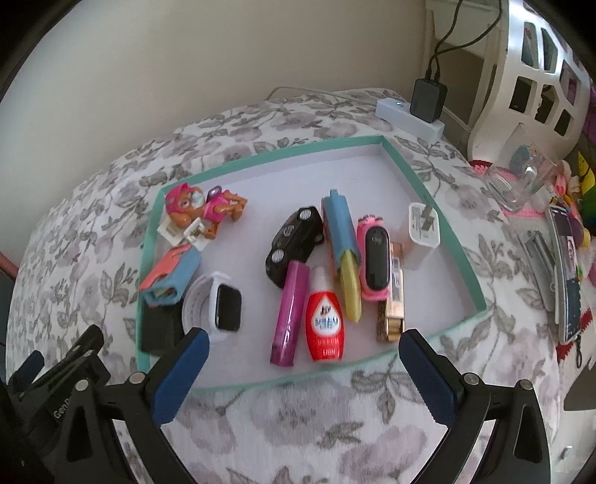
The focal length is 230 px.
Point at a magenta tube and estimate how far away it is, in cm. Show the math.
Pixel: (294, 293)
Edge pixels: (280, 365), (301, 262)
Apparent size = √((301 - 280)² + (365 - 262)²) = 105 px
Physical size ≈ 8.0 cm
Depth = focal length · physical size / apparent size = 230 · 8.0 / 105 = 17.5 cm
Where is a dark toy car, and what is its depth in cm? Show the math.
Pixel: (301, 232)
Edge pixels: (278, 231), (308, 256)
Apparent size = √((308 - 278)² + (256 - 231)²) = 39 px
Physical size ≈ 3.3 cm
Depth = focal length · physical size / apparent size = 230 · 3.3 / 39 = 19.5 cm
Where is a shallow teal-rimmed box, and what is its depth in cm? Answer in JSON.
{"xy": [450, 241], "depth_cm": 17.9}
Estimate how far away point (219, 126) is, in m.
0.36
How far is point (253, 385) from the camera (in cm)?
14.0
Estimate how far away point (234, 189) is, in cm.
25.9
